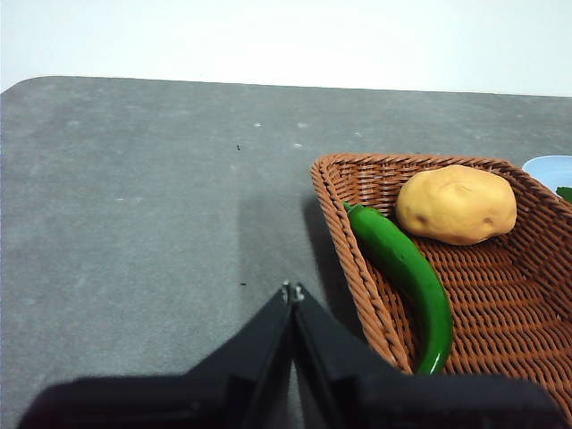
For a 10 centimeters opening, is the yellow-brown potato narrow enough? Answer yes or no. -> yes
